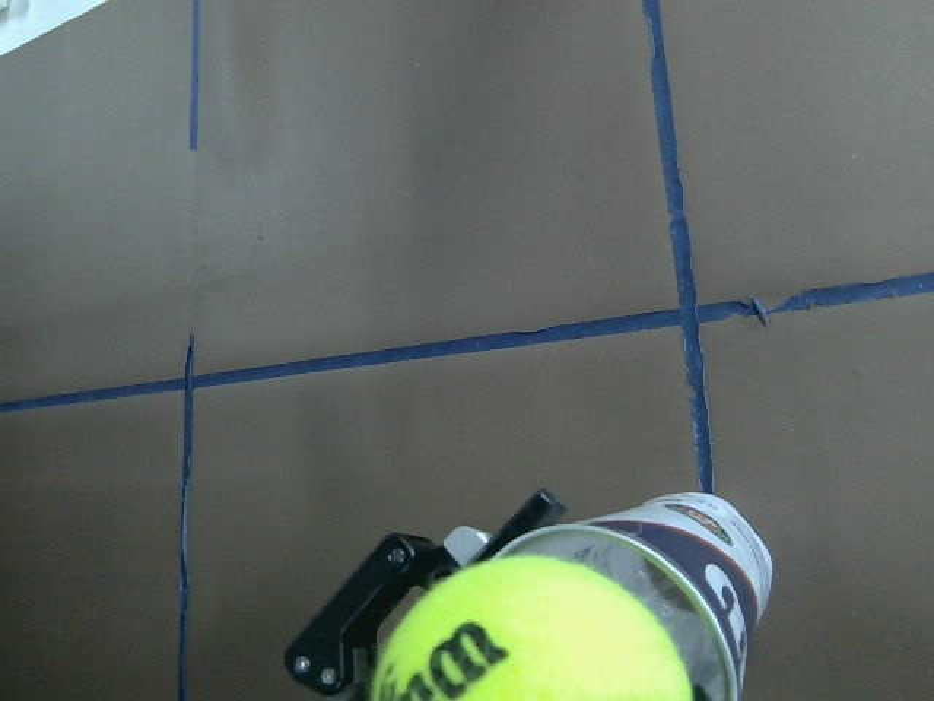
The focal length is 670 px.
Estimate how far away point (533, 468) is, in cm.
41.8
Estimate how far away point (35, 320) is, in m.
0.67
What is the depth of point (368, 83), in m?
0.52
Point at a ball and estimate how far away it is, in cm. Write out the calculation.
Position in the image: (523, 627)
Opposite edges: (396, 627), (663, 627)
Size in pixels = 663 - 396 = 267 px
True size ≈ 5.1 cm
Distance from the camera = focal length · true size / size in pixels = 670 · 5.1 / 267 = 12.8 cm
